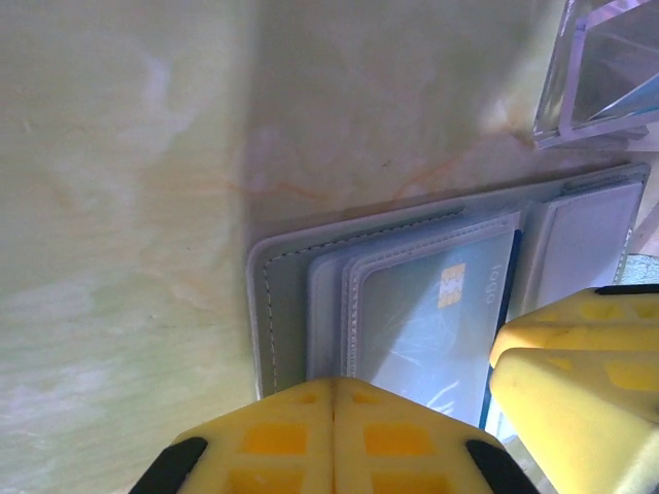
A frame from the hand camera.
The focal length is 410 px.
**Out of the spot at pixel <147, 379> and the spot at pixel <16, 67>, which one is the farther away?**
the spot at pixel <147, 379>

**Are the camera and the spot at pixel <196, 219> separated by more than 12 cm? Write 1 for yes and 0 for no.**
0

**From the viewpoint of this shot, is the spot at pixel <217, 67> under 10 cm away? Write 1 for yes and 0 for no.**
1

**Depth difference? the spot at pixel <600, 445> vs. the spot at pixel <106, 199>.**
2.2 cm

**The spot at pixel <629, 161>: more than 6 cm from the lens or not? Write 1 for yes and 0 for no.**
1

